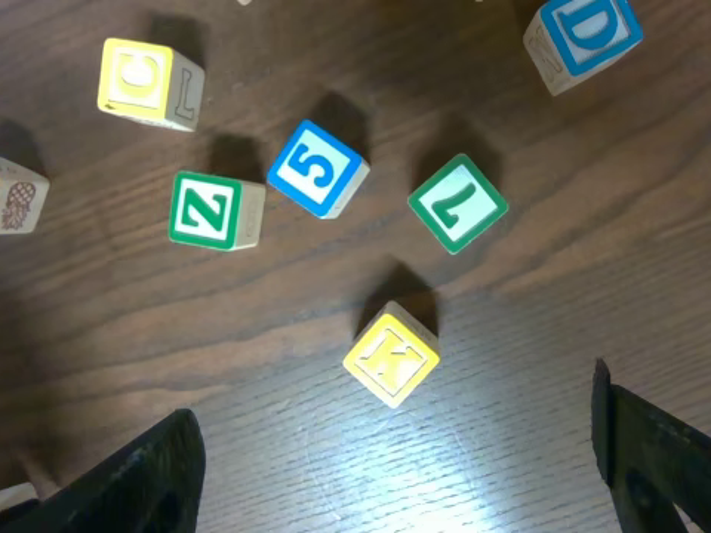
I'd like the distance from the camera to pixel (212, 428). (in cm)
24.8 centimetres.
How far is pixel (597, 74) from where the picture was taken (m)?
0.207 metres.
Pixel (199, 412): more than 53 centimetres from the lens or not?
No.
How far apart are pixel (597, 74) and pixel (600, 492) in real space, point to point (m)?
0.195 metres.
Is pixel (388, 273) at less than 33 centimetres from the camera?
Yes.
